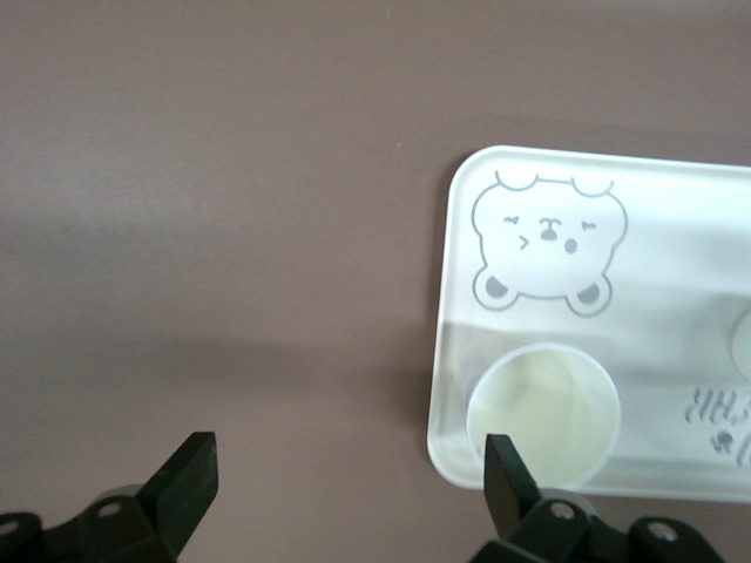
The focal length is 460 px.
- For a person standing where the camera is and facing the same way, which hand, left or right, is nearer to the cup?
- right
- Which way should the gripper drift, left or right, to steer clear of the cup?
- left
